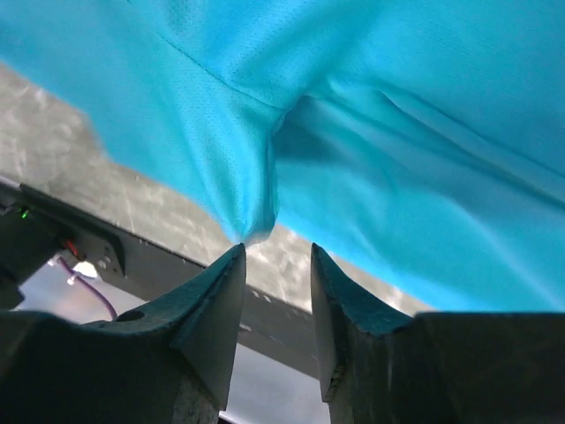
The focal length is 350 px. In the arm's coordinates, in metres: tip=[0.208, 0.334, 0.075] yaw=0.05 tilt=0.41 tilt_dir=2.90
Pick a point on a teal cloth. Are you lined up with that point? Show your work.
Teal cloth: pixel (395, 127)
Going straight down, the gripper lands at: (322, 175)
Offset right in the picture ≈ 0.032 m
Offset up in the picture ≈ 0.036 m
Picture right, in the arm's axes = (cos(yaw), sin(yaw)) = (cos(0.05), sin(0.05)) = (0.999, 0.050)
Picture up, in the arm's axes = (-sin(yaw), cos(yaw)) = (-0.050, 0.999)
Move = offset right * picture right + offset up * picture up = 0.032 * (0.999, 0.050) + 0.036 * (-0.050, 0.999) = (0.030, 0.038) m
Goal = tip + move = (0.208, 0.334) + (0.030, 0.038) = (0.238, 0.372) m
Length of the move = sqrt(0.030^2 + 0.038^2) = 0.048 m
Lined up (within 0.02 m)? 0.048 >= 0.02, so no
